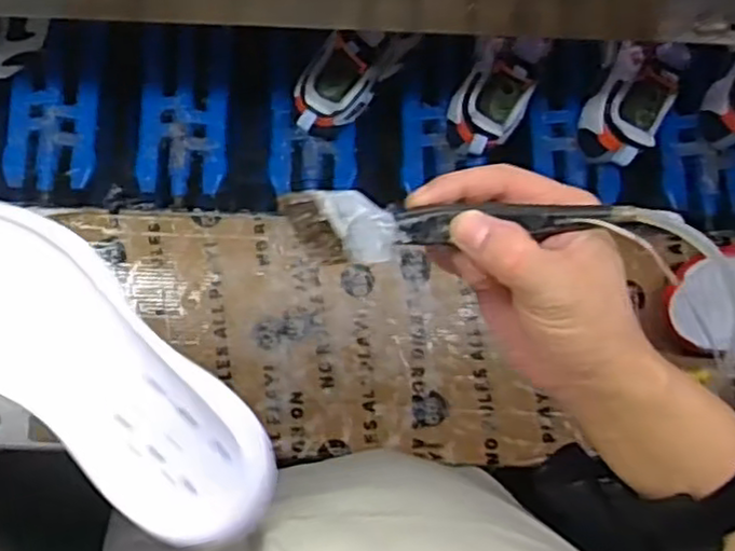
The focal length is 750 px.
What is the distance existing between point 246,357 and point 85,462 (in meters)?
0.37

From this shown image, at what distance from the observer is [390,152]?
832 millimetres

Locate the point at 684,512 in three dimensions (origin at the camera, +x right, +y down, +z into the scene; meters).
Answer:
(0.153, 0.117, 0.409)

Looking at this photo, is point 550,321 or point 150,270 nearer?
point 550,321

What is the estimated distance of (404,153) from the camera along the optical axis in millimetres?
828

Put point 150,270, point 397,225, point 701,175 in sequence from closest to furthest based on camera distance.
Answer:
point 397,225 < point 150,270 < point 701,175

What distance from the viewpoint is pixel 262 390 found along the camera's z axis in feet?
2.35

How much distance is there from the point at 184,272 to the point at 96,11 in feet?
0.97

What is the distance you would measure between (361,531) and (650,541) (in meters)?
0.16

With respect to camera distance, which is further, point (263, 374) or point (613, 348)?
point (263, 374)

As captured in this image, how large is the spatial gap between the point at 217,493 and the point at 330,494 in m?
0.08

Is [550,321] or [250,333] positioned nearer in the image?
[550,321]

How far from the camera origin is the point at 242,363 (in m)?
0.71

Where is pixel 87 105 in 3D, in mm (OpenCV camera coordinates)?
(-299, -183, 759)

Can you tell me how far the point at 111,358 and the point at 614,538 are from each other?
0.30 m

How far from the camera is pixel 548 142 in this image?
33.23 inches

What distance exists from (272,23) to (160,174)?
20.5 centimetres

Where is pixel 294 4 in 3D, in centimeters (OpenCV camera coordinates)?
(-8.1, -29.0, 79.3)

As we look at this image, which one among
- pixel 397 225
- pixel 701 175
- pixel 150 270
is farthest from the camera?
pixel 701 175

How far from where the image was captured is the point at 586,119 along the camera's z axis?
0.83 meters

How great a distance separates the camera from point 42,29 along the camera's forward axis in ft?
2.42

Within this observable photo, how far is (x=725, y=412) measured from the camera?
0.40 metres

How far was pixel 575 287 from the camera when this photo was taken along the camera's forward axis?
1.176 ft
